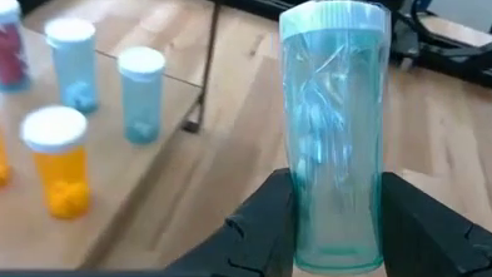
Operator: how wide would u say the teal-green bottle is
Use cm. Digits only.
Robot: 2.4
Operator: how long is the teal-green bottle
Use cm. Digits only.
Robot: 6.4
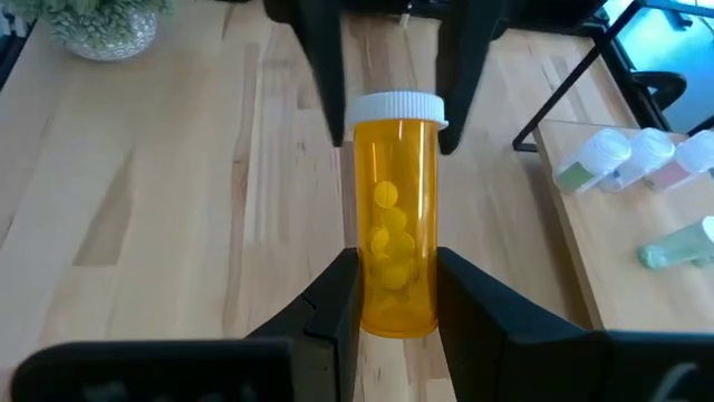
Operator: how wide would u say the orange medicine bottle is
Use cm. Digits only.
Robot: 2.2
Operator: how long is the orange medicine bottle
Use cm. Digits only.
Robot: 6.5
